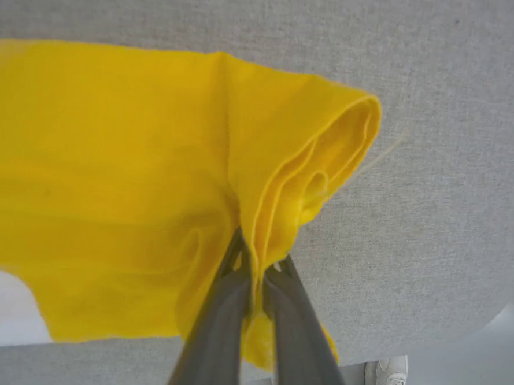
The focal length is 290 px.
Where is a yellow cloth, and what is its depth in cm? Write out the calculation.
Position in the image: (151, 148)
Edges: (103, 338), (140, 50)
Apparent size = √((140 - 103)² + (338 - 50)²) = 290 px
Actual size ≈ 12.6 cm
Distance = focal length × actual size / apparent size = 290 × 12.6 / 290 = 12.6 cm
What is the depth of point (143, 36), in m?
0.108
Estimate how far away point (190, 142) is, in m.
0.117
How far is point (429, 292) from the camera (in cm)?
19.7
